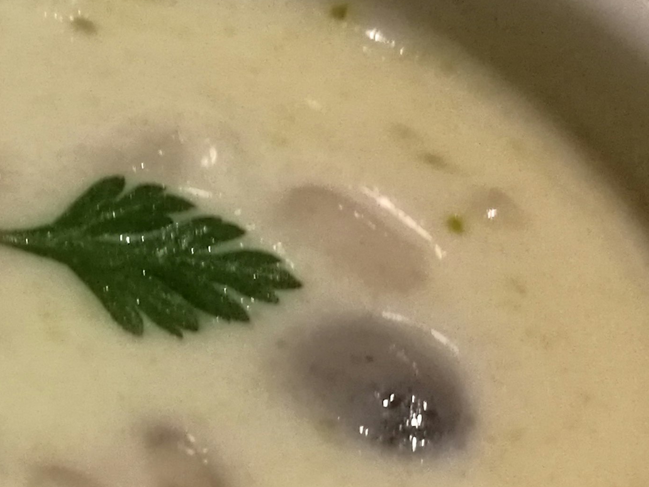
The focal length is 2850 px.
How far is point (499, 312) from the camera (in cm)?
24.7
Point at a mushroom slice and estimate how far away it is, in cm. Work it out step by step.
Pixel: (383, 383)
Opposite edges: (294, 344), (472, 422)
Apparent size = √((472 − 294)² + (422 − 344)²) = 194 px
Real size ≈ 1.6 cm
Distance from the camera = focal length × real size ÷ apparent size = 2850 × 1.6 ÷ 194 = 23.5 cm
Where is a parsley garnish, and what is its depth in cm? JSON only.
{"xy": [155, 258], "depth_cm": 24.0}
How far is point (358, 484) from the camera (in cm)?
23.1
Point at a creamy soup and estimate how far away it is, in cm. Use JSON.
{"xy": [222, 436], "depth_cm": 23.1}
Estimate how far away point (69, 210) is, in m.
0.244
